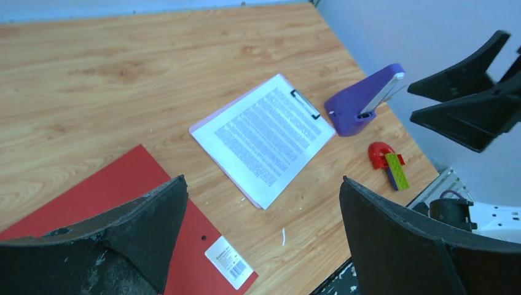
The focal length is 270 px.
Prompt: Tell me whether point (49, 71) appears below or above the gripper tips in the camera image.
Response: above

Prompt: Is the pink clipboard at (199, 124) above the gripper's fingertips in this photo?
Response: yes

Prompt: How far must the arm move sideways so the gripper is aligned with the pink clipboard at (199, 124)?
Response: 134 mm to the left

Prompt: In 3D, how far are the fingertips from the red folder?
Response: 367 mm

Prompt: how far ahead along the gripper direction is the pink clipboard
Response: 305 mm

